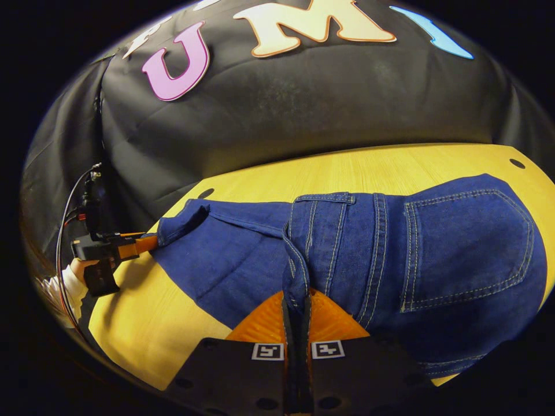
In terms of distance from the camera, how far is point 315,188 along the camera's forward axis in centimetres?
34.7

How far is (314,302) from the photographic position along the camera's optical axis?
0.111 m

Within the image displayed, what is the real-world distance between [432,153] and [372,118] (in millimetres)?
186

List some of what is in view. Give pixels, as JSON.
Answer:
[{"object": "table", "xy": [169, 341]}, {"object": "waist", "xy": [325, 242]}]

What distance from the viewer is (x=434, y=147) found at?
1.137 ft

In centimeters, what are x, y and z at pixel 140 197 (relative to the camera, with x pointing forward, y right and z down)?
(70.1, -64.4, -5.7)

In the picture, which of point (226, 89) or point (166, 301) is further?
point (226, 89)

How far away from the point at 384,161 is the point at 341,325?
0.392 m

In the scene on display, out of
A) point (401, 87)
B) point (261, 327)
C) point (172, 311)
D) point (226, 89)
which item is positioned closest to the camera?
point (261, 327)

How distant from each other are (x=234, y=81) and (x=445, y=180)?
0.561 m

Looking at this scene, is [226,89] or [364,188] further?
[226,89]

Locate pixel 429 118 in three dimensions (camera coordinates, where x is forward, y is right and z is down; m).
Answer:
(0.323, 0.402, -0.285)

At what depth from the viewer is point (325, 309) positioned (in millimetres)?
101

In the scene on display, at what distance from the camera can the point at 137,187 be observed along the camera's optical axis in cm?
66.3

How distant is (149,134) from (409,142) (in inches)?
33.13

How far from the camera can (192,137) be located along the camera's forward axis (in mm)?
511

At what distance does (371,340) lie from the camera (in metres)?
0.055

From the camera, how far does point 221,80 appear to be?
382 millimetres
